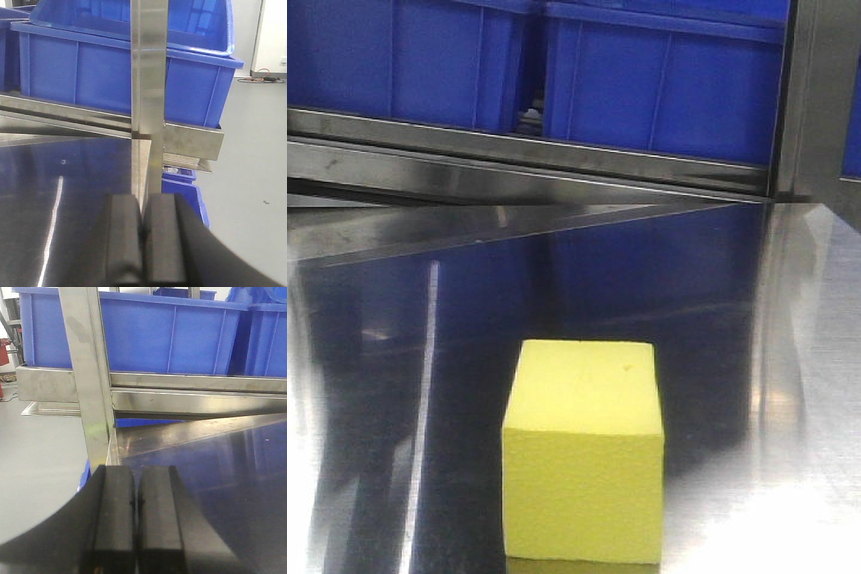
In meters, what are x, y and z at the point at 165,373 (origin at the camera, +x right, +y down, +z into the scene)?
(0.046, -0.118, 0.616)

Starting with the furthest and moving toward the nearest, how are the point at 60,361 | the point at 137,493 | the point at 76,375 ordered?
1. the point at 60,361
2. the point at 76,375
3. the point at 137,493

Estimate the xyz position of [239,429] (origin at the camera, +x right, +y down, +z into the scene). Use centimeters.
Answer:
(16.9, -0.2, 53.4)

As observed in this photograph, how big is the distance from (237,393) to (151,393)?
18.2 centimetres

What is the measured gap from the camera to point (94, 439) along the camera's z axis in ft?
1.939

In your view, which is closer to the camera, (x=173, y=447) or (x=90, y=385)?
(x=173, y=447)

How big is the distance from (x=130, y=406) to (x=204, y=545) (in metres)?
0.517

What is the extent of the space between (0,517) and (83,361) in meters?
1.255

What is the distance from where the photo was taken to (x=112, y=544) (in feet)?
0.246

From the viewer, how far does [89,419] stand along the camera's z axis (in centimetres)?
57.5

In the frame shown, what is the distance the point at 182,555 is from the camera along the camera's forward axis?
69mm

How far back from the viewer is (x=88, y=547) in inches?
2.74

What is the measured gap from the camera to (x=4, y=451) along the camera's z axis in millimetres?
2162

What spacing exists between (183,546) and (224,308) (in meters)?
0.604

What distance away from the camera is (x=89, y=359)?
0.534 meters

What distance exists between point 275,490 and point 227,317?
383 millimetres

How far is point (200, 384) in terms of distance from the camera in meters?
0.619

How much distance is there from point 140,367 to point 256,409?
0.822 feet

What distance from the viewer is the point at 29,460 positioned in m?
1.999

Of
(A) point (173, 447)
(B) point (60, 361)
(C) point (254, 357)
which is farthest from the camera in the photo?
(C) point (254, 357)

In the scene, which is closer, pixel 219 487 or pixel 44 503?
pixel 219 487

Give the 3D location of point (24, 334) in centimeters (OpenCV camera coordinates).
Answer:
(-24.2, -19.6, 58.3)

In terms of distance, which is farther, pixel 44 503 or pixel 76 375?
pixel 44 503
